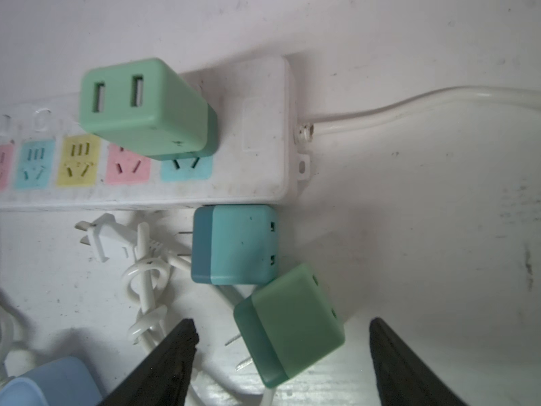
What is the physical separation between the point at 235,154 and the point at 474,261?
138 millimetres

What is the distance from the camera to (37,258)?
0.666 ft

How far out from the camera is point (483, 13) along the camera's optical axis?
126 mm

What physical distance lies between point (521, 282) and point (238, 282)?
0.468 feet

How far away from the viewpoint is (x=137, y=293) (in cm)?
17.0

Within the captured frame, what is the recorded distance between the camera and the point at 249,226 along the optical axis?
0.410 feet

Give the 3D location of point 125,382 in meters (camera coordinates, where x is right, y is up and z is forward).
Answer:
(-0.040, -0.047, 0.066)

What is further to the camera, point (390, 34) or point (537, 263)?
point (390, 34)

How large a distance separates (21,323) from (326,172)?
0.269 m

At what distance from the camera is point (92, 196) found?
154 mm

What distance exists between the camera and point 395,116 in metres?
0.132

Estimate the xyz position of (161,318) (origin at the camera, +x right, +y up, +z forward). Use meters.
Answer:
(-0.066, -0.065, 0.143)

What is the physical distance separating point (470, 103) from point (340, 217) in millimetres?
95

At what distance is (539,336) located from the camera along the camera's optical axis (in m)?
0.103

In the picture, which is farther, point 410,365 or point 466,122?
point 466,122

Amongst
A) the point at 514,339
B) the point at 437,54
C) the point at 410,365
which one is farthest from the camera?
the point at 437,54

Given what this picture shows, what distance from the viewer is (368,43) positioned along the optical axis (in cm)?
14.4

